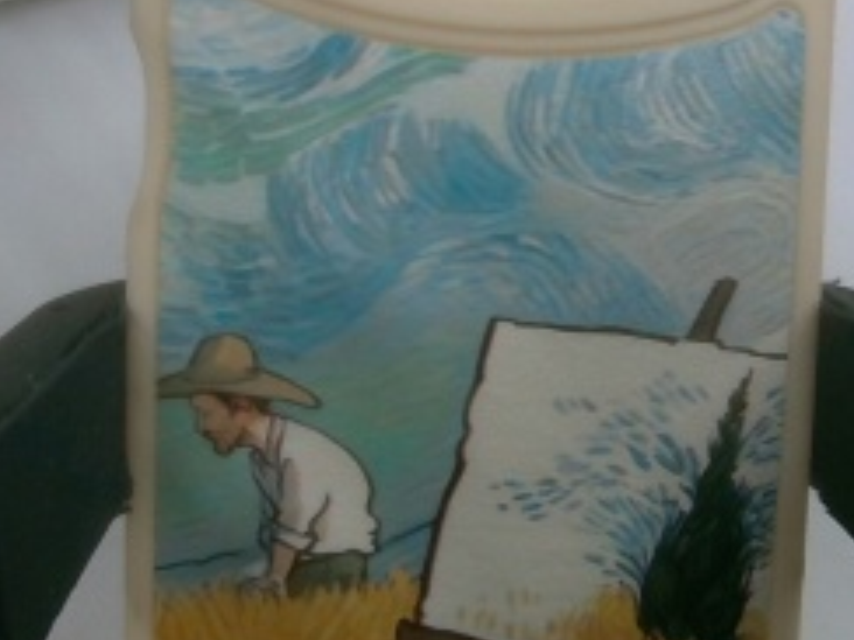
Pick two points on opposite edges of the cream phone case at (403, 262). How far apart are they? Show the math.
Actual span ≈ 7.4 cm
Edges: (131, 262), (820, 262)
Apparent span = 820 − 131 = 689 px
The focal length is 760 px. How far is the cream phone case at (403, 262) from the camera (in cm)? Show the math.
Distance from the camera = focal length × actual span / apparent span = 760 × 7.4 / 689 = 8.2 cm
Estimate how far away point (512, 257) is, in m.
0.080
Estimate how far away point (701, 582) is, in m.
0.081
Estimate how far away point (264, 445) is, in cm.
7.9
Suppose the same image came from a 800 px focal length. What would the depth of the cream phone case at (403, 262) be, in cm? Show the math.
Distance from the camera = focal length × actual span / apparent span = 800 × 7.4 / 689 = 8.6 cm
